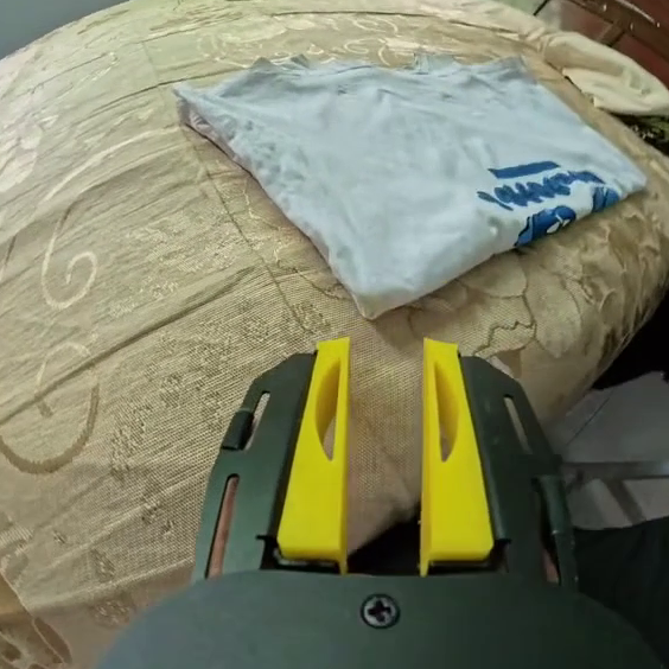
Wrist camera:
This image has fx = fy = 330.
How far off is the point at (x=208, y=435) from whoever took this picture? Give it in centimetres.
33.7

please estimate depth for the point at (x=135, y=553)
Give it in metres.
0.270

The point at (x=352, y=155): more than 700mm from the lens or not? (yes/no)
No

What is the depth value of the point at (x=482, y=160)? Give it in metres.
0.605

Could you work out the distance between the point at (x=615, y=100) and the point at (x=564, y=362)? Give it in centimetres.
172.4

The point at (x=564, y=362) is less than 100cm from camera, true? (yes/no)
Yes

